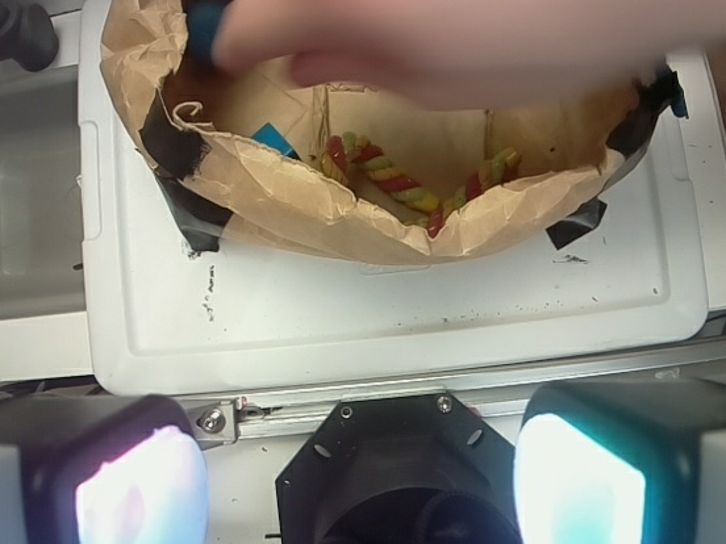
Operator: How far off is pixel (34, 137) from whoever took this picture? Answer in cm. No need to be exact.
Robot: 30
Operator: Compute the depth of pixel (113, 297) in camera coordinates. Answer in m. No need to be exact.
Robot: 0.27
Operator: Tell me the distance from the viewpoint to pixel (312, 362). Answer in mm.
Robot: 269
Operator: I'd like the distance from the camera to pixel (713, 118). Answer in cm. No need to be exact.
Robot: 28
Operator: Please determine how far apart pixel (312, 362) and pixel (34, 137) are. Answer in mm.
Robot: 267
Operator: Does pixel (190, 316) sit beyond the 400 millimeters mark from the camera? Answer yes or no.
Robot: no
